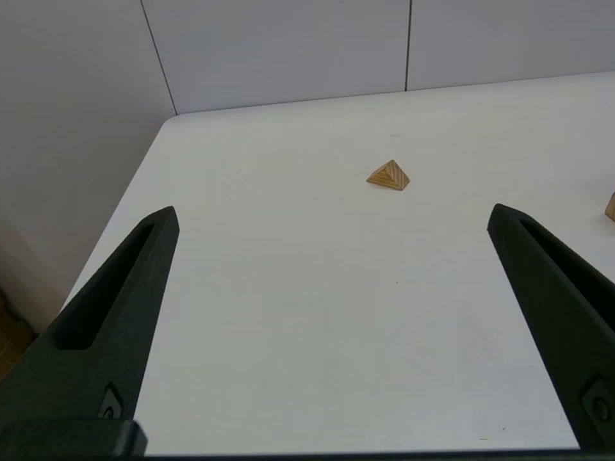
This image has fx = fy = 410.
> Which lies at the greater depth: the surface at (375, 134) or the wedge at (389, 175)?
My answer is the surface at (375, 134).
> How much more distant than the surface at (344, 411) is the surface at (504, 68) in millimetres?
About 392 millimetres further away.
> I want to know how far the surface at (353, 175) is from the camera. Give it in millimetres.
The depth is 525 millimetres.
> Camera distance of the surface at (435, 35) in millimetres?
The surface at (435, 35) sits about 651 millimetres away.
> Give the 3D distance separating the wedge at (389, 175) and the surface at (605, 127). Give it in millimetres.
roughly 327 millimetres
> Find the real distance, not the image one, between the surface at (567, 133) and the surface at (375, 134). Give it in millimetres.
Looks like 260 millimetres.
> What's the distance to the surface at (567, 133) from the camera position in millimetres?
It's 558 millimetres away.
